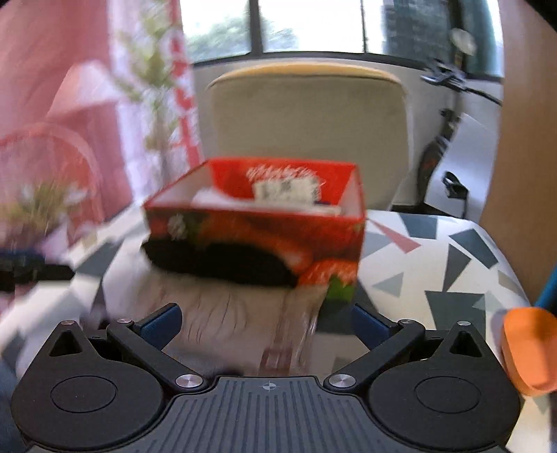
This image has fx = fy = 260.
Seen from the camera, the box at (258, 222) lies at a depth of 306mm.
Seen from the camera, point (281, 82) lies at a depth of 399mm.
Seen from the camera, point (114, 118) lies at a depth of 565mm.
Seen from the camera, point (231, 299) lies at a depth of 314mm.
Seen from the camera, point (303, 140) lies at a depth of 486mm.
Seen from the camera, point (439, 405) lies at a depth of 41mm.
